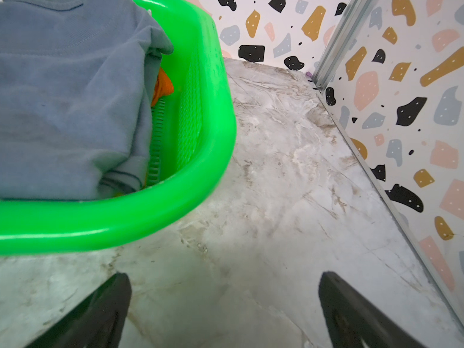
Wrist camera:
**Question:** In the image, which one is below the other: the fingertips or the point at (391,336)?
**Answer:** the point at (391,336)

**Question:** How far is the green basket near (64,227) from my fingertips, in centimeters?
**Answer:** 6.9 cm

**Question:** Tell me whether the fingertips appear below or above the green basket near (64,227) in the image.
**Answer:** below

